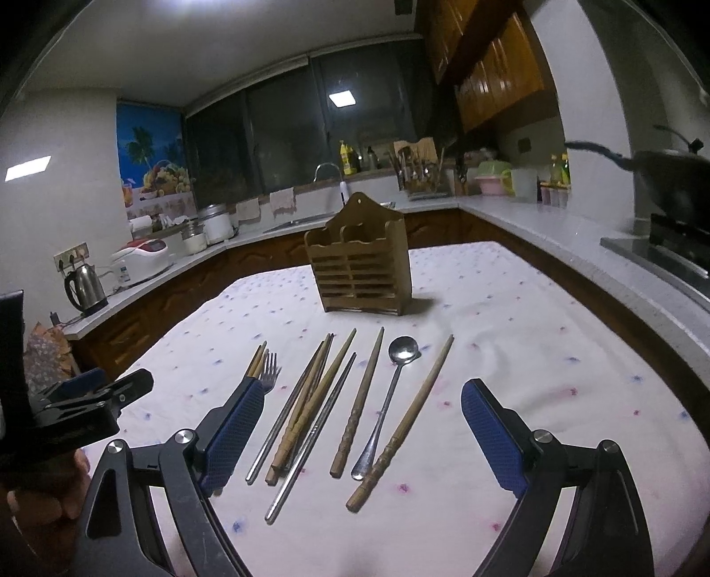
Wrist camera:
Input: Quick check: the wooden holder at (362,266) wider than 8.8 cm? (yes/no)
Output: yes
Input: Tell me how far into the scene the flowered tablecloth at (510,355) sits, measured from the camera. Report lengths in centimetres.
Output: around 26.2 cm
